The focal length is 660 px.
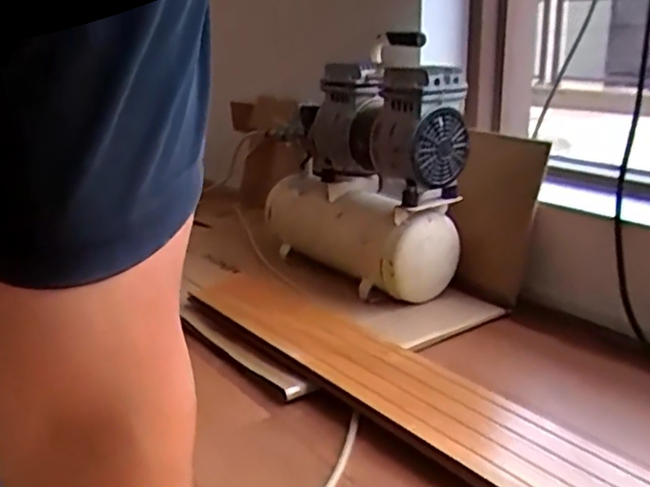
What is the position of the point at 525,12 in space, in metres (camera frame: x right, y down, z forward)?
(0.431, -0.497, 1.425)

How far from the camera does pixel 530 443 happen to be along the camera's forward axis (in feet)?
2.348

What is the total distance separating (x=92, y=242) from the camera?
0.823 feet

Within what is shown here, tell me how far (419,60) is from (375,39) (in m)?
0.102

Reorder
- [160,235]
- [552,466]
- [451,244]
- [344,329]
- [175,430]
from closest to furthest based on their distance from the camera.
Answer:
[160,235] → [175,430] → [552,466] → [344,329] → [451,244]

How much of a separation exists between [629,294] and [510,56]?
644 mm

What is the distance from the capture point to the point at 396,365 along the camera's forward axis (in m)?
0.891

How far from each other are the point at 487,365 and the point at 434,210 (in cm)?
27.7

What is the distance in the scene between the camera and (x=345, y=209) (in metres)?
1.194

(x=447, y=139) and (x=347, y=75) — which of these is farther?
(x=347, y=75)

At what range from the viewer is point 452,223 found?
1142mm

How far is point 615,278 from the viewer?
3.280 feet

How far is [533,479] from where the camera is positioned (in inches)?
26.25

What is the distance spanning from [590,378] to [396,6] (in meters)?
0.749

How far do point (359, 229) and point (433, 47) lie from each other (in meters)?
0.414

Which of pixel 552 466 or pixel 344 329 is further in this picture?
pixel 344 329

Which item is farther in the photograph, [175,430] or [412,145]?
[412,145]

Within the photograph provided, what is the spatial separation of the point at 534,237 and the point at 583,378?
0.277 metres

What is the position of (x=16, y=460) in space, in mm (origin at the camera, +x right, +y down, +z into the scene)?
(-141, 99, 303)

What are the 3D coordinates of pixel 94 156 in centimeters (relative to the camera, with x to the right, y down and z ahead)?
(-8.5, -3.2, 24.4)

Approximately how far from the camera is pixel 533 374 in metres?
1.055

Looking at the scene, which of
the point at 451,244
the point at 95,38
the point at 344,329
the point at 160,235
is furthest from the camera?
the point at 451,244

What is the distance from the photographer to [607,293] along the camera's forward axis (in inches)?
39.64
